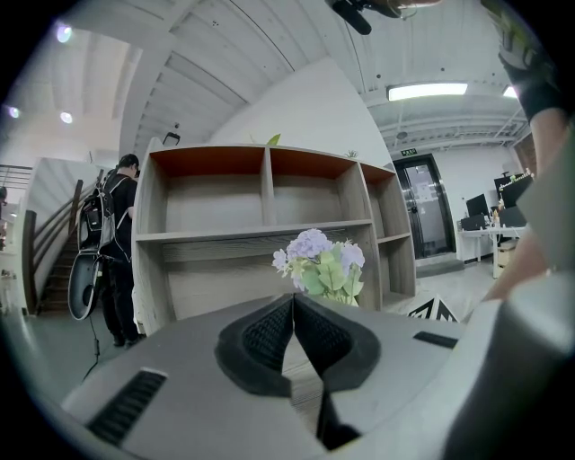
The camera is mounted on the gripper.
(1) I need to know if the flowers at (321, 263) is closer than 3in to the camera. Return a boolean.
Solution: false
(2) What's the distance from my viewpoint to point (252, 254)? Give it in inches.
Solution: 14.7
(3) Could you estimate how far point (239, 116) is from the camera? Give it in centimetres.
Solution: 133.8
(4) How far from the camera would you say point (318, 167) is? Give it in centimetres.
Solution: 42.7
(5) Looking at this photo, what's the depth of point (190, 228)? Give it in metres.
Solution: 0.338
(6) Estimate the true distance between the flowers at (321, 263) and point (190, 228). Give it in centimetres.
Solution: 36.3
